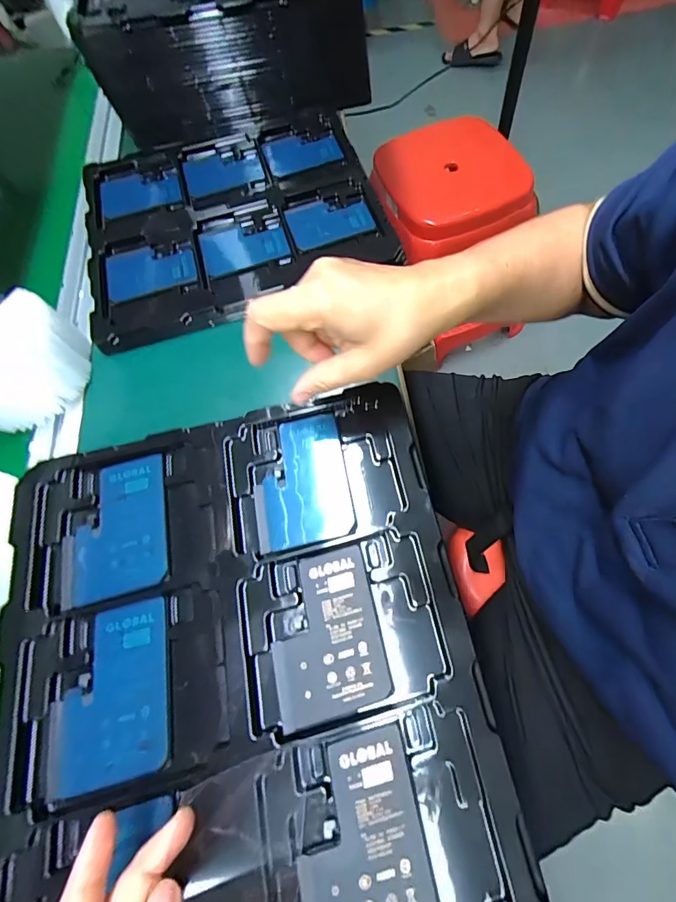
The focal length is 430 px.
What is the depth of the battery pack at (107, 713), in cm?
25.8
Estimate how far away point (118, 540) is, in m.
0.30
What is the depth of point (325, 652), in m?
0.27
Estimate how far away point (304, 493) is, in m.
0.31
